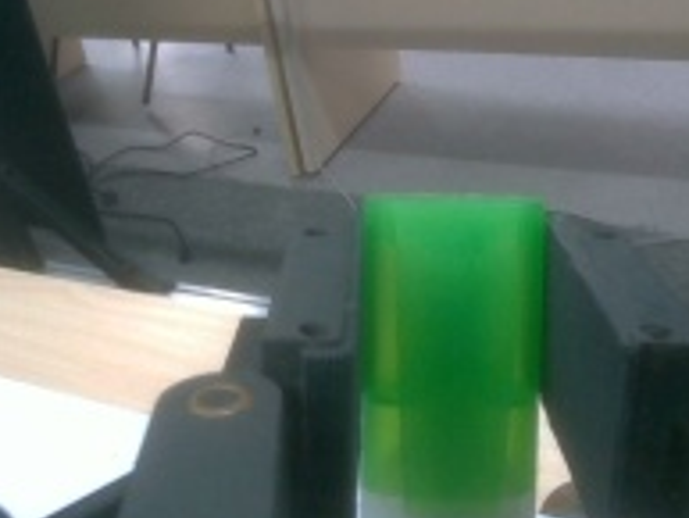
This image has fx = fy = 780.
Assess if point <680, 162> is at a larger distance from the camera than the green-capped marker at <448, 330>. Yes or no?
yes
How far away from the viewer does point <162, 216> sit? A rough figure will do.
6 ft
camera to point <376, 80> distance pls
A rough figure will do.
7 ft
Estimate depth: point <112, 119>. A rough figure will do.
7 ft
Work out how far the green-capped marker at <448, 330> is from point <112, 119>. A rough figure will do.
7 ft
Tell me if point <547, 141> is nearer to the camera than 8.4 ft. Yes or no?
yes
